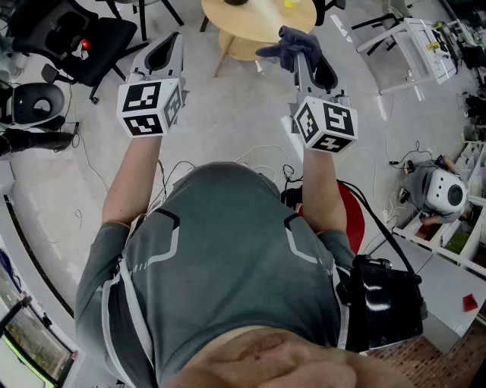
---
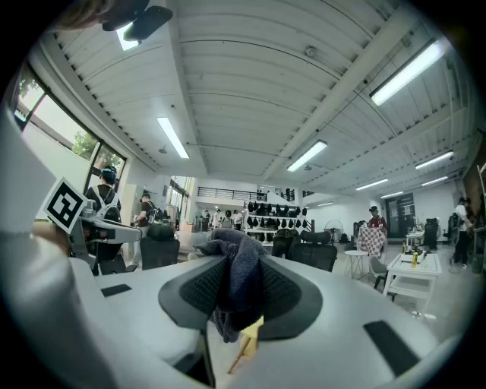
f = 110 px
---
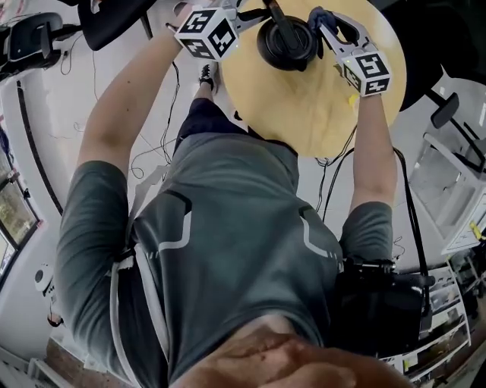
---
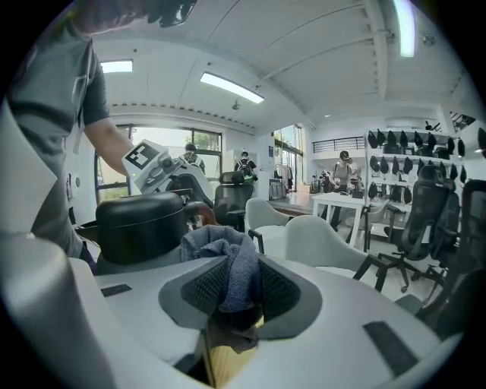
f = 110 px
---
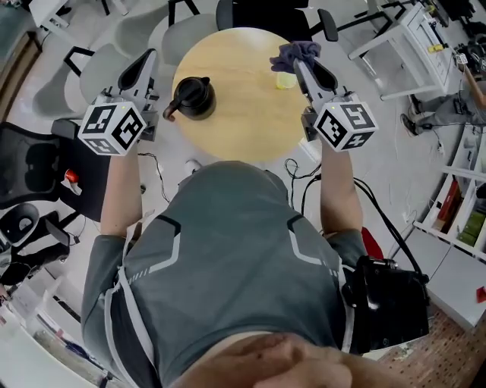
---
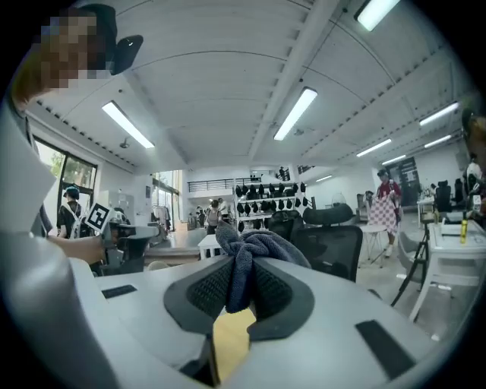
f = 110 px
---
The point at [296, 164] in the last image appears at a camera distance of 371 cm.
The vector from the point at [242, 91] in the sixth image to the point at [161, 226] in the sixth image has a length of 486 cm.
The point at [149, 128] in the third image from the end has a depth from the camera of 225 cm.
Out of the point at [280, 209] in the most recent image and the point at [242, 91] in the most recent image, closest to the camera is the point at [242, 91] in the most recent image.
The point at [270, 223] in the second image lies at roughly 331 cm from the camera.
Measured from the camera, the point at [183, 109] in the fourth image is 233 cm away.
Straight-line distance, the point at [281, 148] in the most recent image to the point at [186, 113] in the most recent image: 266 cm.
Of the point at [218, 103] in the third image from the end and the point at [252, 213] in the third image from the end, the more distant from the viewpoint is the point at [218, 103] in the third image from the end.
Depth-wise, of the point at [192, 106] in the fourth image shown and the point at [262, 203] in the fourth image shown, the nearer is the point at [262, 203] in the fourth image shown.
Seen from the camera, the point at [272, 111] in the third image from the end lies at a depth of 265 cm.
